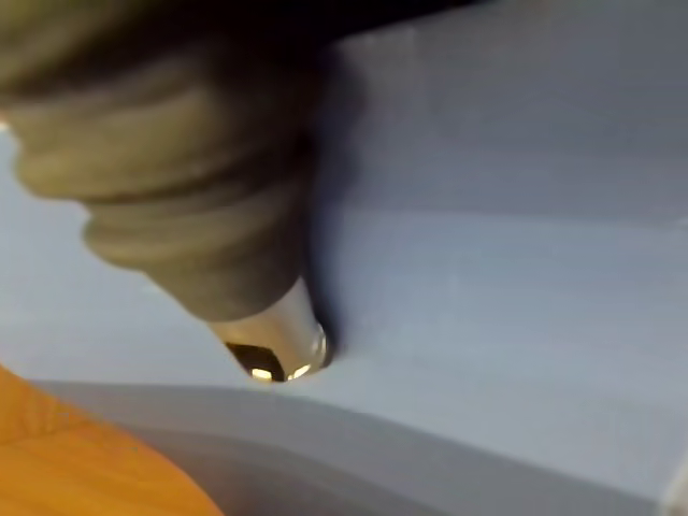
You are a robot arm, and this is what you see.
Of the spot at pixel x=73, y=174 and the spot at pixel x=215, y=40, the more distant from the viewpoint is the spot at pixel x=73, y=174.
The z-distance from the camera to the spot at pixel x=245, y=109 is 106 millimetres.
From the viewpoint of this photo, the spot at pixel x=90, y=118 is 99 millimetres away.
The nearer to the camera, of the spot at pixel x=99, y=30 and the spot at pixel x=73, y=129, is the spot at pixel x=99, y=30.
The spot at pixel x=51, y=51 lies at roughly 82 millimetres from the camera.
